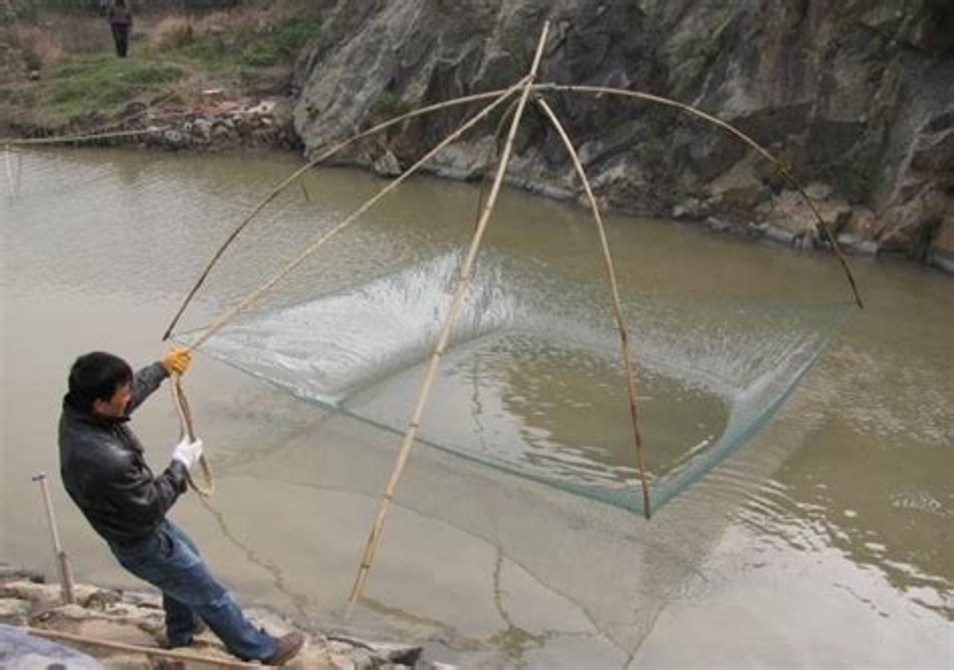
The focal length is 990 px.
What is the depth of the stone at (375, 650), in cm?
345.3
